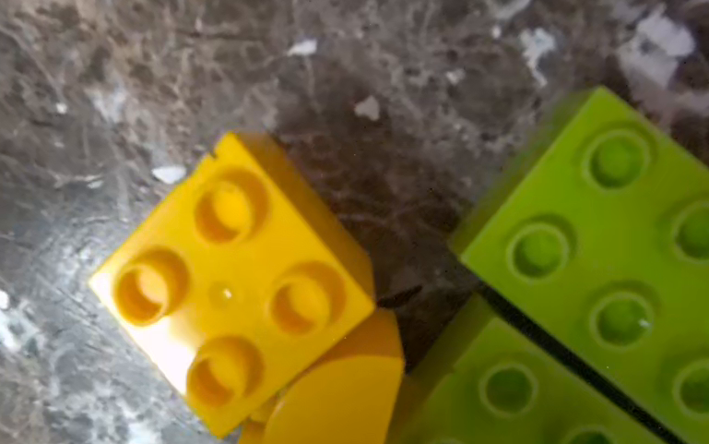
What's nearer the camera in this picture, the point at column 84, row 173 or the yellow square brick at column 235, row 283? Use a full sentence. Weighing the point at column 84, row 173 against the yellow square brick at column 235, row 283 for camera distance, the nearer is the yellow square brick at column 235, row 283.
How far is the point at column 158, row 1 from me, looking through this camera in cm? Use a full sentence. The estimated depth of the point at column 158, row 1 from the camera is 12.1 cm.
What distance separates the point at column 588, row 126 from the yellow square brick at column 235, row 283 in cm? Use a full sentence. Taking depth into account, the point at column 588, row 126 and the yellow square brick at column 235, row 283 are 5.8 cm apart.
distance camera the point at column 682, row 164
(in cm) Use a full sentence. The point at column 682, row 164 lies at roughly 10.6 cm from the camera.
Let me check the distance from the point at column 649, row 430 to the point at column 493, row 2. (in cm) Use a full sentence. In the real scene, the point at column 649, row 430 and the point at column 493, row 2 are separated by 7.4 cm, point to point.
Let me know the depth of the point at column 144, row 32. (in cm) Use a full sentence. The distance between the camera and the point at column 144, row 32 comes out to 12.2 cm.
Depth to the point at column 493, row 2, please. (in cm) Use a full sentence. The point at column 493, row 2 is at a depth of 12.2 cm.
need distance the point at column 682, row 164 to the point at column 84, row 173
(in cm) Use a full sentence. A string stretched from the point at column 682, row 164 to the point at column 84, row 173 would measure 10.7 cm.
